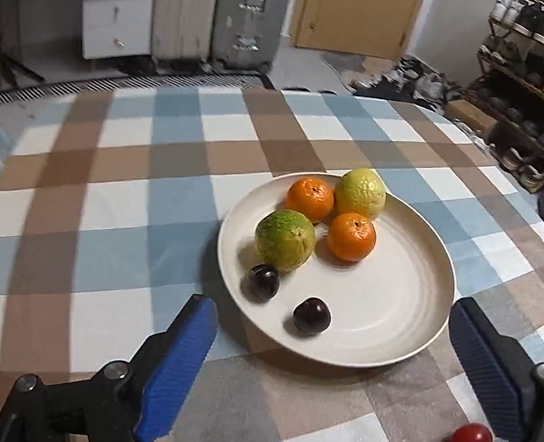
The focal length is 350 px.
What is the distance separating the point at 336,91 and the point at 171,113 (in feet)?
4.745

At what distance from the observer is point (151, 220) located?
30.0 centimetres

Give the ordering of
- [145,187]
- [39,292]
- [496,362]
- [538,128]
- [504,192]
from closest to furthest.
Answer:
[496,362] → [39,292] → [145,187] → [504,192] → [538,128]

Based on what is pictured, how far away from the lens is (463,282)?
0.962 ft

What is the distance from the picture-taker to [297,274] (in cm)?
27.6

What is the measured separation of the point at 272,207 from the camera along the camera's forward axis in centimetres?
31.5

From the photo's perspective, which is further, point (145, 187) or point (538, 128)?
point (538, 128)

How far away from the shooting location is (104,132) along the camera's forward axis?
38.5 cm

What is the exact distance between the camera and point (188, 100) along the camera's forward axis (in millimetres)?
464

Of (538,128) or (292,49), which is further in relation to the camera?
(292,49)

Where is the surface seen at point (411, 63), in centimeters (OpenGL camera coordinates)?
(90.6, 106.8, -203.2)

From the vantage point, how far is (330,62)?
80.21 inches

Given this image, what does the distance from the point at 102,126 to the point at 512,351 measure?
0.453 m

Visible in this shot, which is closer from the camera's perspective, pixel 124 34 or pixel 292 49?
pixel 124 34

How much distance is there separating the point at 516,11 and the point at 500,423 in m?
1.809

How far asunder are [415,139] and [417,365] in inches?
14.35

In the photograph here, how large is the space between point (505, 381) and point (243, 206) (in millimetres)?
249

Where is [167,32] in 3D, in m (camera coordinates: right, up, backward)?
(-0.528, 0.864, -1.417)

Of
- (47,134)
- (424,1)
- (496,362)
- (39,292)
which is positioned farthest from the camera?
(424,1)

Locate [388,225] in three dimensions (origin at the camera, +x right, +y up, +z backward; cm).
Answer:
(11.3, -0.5, -32.8)

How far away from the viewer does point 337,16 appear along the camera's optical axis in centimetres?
202.7

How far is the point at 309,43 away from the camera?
213.4 centimetres

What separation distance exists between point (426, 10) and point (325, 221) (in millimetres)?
2556
